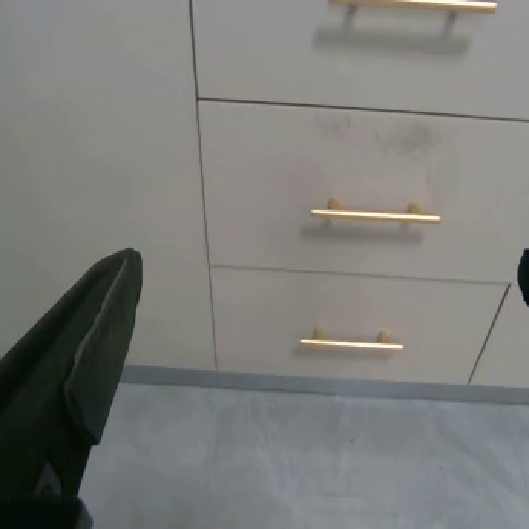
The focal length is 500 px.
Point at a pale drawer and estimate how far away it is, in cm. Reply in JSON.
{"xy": [273, 304], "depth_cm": 75.5}
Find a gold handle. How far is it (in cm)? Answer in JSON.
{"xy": [335, 212], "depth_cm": 63.0}
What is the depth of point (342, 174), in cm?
60.7
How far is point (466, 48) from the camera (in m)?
0.514
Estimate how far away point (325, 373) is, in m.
0.880
